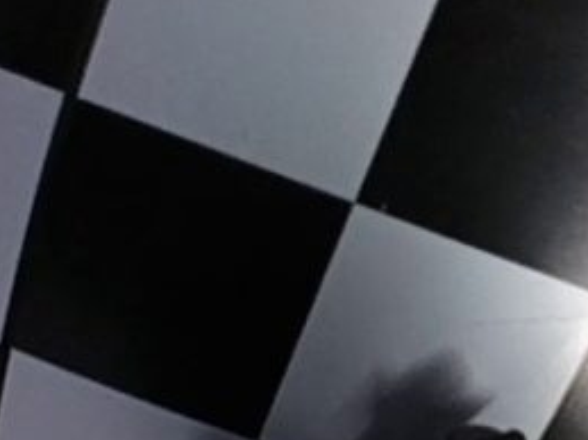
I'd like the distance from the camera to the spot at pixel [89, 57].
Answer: 7.9 cm
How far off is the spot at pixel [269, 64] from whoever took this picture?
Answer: 7.8 cm
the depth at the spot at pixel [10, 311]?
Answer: 8.7 cm
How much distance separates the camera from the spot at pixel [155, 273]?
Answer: 8.4 cm
